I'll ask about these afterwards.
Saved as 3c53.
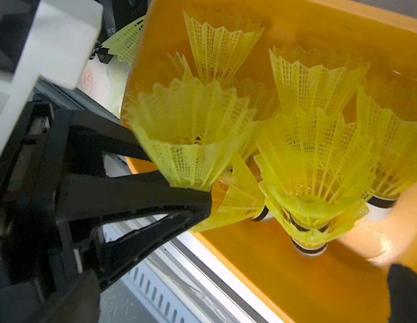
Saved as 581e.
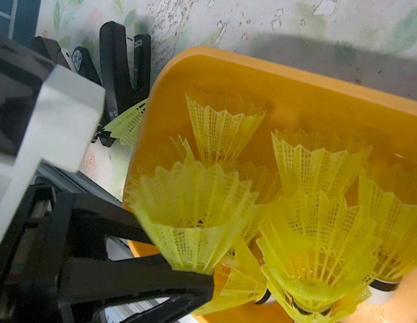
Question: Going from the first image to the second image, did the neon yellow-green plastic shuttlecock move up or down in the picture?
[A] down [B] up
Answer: A

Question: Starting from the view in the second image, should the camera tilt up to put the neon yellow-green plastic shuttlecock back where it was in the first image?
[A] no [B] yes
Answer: A

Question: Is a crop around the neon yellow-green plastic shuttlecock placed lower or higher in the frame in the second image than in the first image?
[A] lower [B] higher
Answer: A

